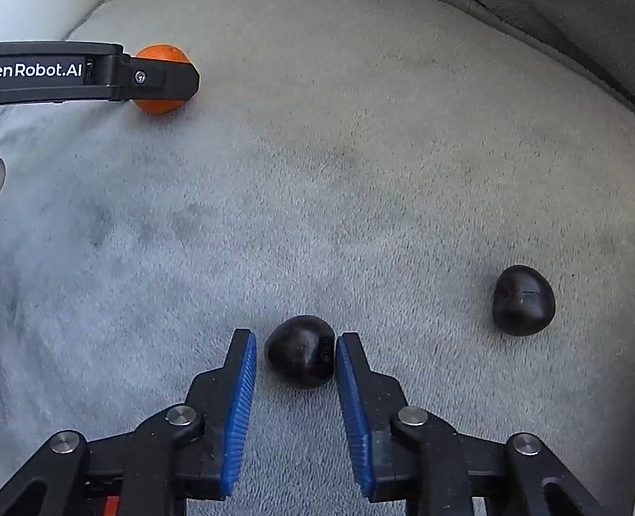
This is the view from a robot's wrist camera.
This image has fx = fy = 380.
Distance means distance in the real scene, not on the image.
Prompt: How far are the point at (598, 356) and the point at (561, 47) from each other? Roughly is fine. Reply in plain English.
Response: Approximately 6 inches.

Prompt: Which one's nearer, the point at (598, 356) or the point at (561, 47)? Reply in plain English.
Response: That's the point at (598, 356).

Prompt: Looking at this photo, what's the depth of the point at (338, 116)? Roughly is fine. Reply in plain English.
Response: The point at (338, 116) sits about 7 inches away.

Prompt: Tell me how far into the scene the point at (519, 217) sits, measured from the camera. Roughly is fine. Reply in plain English.
Response: I'd say 5 inches.

Prompt: i need the depth for the point at (605, 116)
Roughly is fine. Reply in plain English.
Response: Roughly 6 inches.

